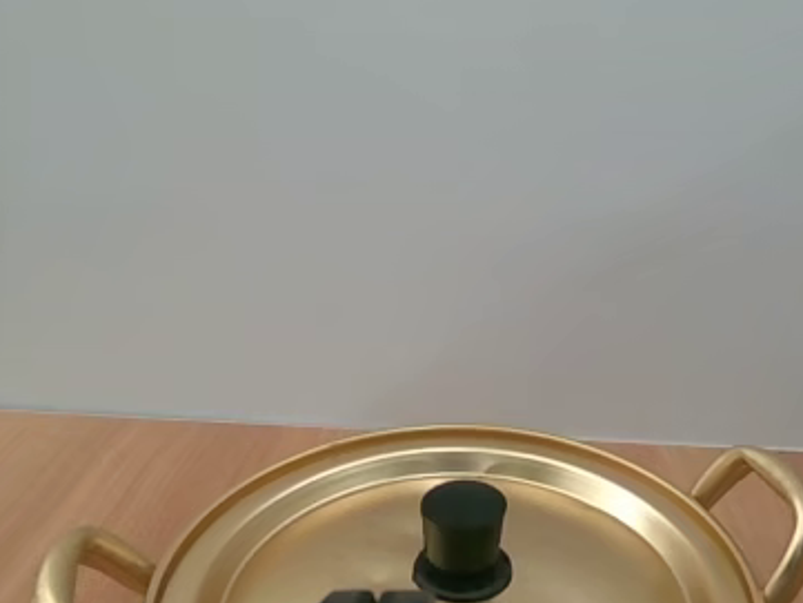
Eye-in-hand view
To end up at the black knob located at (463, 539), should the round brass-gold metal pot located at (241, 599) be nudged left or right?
Right.
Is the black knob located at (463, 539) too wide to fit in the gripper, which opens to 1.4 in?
No.
